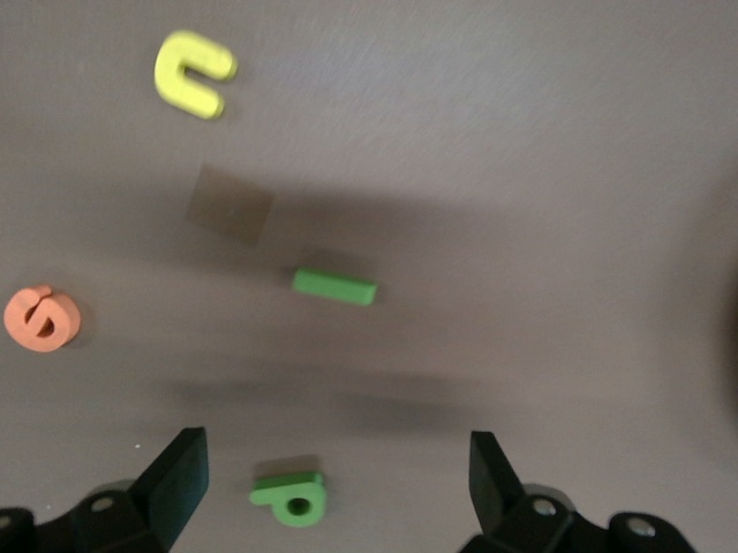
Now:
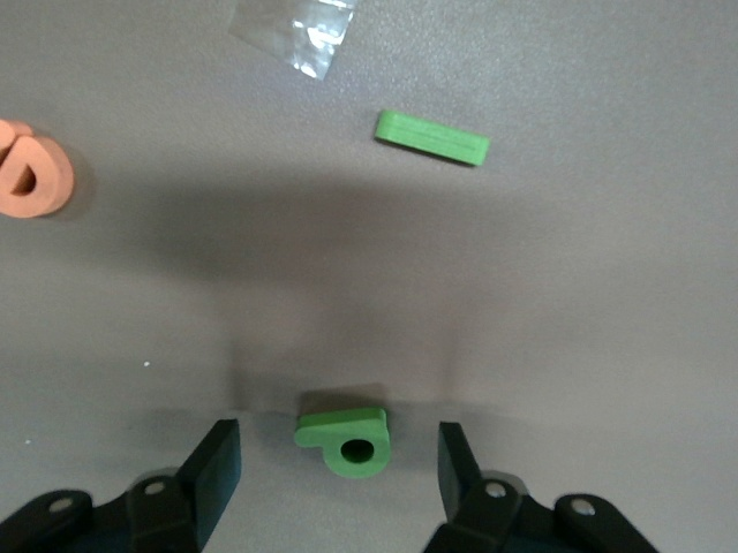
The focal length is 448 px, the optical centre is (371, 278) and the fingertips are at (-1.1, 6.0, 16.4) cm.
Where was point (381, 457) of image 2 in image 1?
[318, 510]
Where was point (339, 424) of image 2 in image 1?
[283, 487]
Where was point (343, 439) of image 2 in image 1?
[287, 498]
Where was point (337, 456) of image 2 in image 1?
[283, 511]
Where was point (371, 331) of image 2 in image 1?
[307, 414]
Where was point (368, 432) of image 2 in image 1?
[306, 492]
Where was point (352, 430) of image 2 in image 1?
[293, 491]
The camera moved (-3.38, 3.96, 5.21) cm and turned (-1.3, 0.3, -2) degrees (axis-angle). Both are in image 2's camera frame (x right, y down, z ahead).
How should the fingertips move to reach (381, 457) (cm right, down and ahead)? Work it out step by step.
Match in image 1: (318, 510)
Lens distortion: small
Corrected for the turn = (318, 510) rotated by (1.3, -0.3, 2) degrees = (308, 495)
Disparity in x = 308 - 381 = -73 px
Pixels from centre = 308 - 371 = -63 px
Depth = (focal length × move right - pixels from centre × move ahead) / disparity = (448 × (-3.38) - (-63) × 5.21) / (-73) = (-1514.24 - (-328.23)) / (-73) = -1186.01 / (-73) = 16.2 cm
Right of the camera = (x - centre x) × depth / focal length = (381 - 371) × 16.2 / 448 = 0.4 cm
Down from the camera = (y - centre y) × depth / focal length = (457 - 278) × 16.2 / 448 = 6.5 cm
From the fingertips = (right, down, depth) - fingertips = (0.4, 6.5, 16.2) - (-1.1, 6.0, 16.4) = (1.5, 0.5, -0.2) cm
Between the fingers? yes
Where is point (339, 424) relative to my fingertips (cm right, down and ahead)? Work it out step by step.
Match in image 1: (283, 487)
Lens distortion: small
Corrected for the turn = (283, 487) rotated by (1.3, -0.3, 2) degrees = (274, 472)
Disparity in x = 274 - 339 = -65 px
Pixels from centre = 274 - 371 = -97 px
Depth = (focal length × move right - pixels from centre × move ahead) / disparity = (448 × (-3.38) - (-97) × 5.21) / (-65) = (-1514.24 - (-505.37)) / (-65) = -1008.87 / (-65) = 15.5 cm
Right of the camera = (x - centre x) × depth / focal length = (339 - 371) × 15.5 / 448 = -1.1 cm
Down from the camera = (y - centre y) × depth / focal length = (424 - 278) × 15.5 / 448 = 5.1 cm
From the fingertips = (right, down, depth) - fingertips = (-1.1, 5.1, 15.5) - (-1.1, 6.0, 16.4) = (0.0, -0.9, -0.9) cm
Between the fingers? maybe
